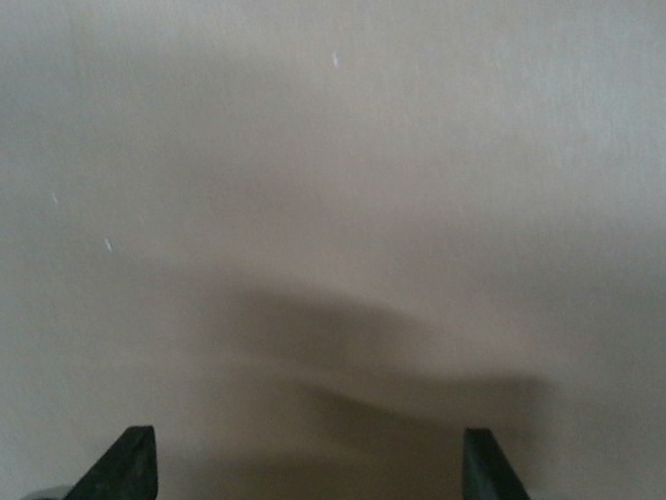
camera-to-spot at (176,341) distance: 21 centimetres.
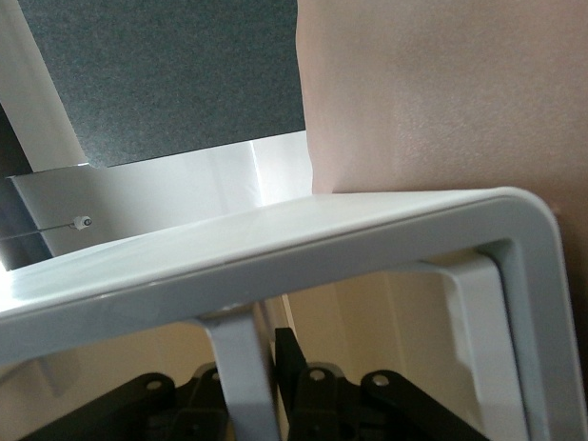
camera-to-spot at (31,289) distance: 12 centimetres.
